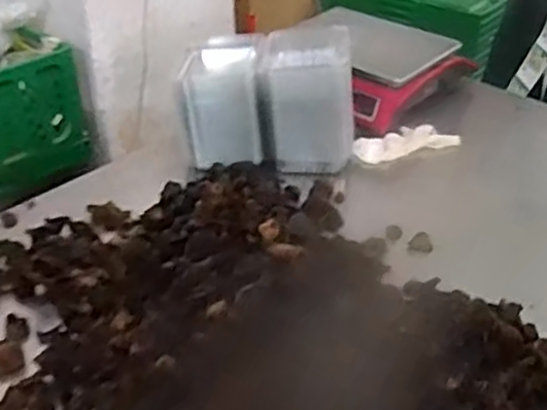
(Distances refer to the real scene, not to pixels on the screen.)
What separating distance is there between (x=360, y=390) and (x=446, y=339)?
117 millimetres

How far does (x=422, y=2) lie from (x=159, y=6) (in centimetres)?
105.2

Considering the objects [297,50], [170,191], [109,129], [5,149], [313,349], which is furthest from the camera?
[109,129]

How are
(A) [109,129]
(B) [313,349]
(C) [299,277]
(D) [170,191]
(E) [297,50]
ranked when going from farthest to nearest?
(A) [109,129] > (E) [297,50] > (D) [170,191] > (C) [299,277] > (B) [313,349]

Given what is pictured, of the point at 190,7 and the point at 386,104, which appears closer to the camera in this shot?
the point at 386,104

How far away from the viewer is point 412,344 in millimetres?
752

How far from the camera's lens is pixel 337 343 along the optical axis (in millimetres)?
750

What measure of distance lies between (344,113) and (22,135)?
83.8 cm

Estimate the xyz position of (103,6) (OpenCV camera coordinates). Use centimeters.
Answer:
(-38.2, -44.6, 162.8)

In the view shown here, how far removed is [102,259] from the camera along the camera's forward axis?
0.916 metres

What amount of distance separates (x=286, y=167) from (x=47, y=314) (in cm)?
43.0

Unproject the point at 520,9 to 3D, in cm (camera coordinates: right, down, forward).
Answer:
(65.1, -51.4, 185.8)

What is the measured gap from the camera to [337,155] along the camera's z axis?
1.126 meters

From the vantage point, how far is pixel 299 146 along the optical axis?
1.117 meters

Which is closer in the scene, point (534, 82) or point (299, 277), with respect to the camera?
point (299, 277)

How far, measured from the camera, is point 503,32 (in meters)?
1.965

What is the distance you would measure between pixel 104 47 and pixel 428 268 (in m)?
1.037

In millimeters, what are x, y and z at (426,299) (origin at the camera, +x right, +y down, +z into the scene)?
(177, 108, 817)

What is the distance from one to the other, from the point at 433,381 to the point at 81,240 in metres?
0.490

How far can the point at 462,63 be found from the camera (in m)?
1.316

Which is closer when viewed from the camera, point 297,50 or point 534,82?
point 297,50

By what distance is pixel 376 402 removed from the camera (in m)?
0.703

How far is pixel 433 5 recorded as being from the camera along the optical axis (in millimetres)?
2323
